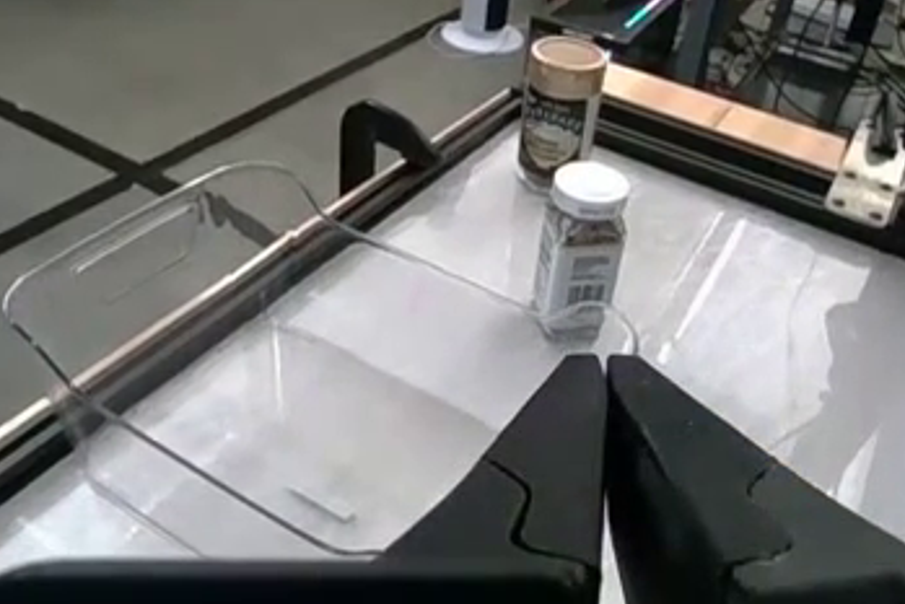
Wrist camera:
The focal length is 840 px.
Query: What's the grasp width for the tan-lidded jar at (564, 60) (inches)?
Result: 2.2 in.
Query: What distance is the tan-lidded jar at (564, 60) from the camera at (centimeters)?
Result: 63.6 cm.
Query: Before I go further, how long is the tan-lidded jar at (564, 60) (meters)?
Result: 0.122 m.
